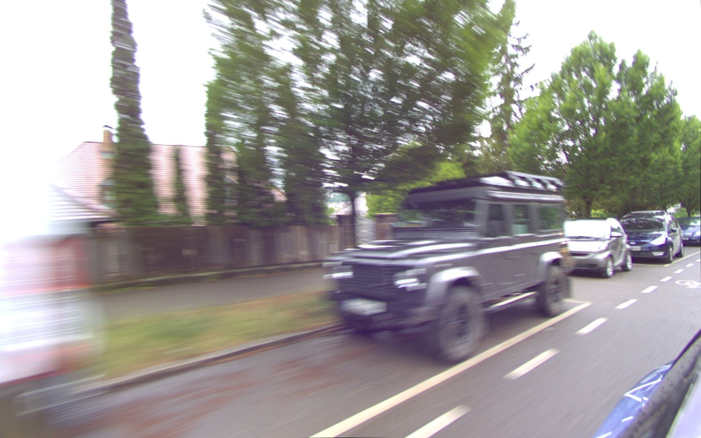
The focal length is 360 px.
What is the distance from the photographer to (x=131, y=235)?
7.48 meters

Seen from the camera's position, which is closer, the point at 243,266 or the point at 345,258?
the point at 345,258

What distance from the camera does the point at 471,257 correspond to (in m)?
4.28

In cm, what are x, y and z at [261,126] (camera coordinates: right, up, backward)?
(-126, 127, -545)

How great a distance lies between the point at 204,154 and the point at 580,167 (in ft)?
47.1

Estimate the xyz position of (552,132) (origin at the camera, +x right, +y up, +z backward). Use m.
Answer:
(8.47, 3.24, -14.86)

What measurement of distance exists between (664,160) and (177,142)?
22.8m

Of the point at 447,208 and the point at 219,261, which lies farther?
the point at 219,261

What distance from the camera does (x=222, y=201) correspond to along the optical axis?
901cm

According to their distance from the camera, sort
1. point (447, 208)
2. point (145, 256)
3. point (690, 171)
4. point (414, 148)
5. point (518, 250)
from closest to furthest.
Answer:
point (518, 250) < point (447, 208) < point (414, 148) < point (145, 256) < point (690, 171)

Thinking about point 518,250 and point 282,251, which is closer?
point 518,250

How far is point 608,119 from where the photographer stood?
13.5 metres

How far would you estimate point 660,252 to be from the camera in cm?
1203

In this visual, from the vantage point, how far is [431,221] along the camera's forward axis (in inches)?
244

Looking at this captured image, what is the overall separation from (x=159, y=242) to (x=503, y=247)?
22.5ft

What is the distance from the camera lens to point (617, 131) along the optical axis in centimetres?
1336

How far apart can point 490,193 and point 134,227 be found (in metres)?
6.90

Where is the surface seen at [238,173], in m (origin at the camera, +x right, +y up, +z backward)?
(-2.76, 1.01, -9.35)

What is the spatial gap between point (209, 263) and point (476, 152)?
16.6 metres

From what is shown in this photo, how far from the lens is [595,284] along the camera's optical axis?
26.9 ft

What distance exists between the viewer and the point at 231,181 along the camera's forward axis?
9373 mm

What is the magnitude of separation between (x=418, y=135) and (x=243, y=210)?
15.7ft

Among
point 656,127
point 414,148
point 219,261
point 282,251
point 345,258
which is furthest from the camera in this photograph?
point 656,127
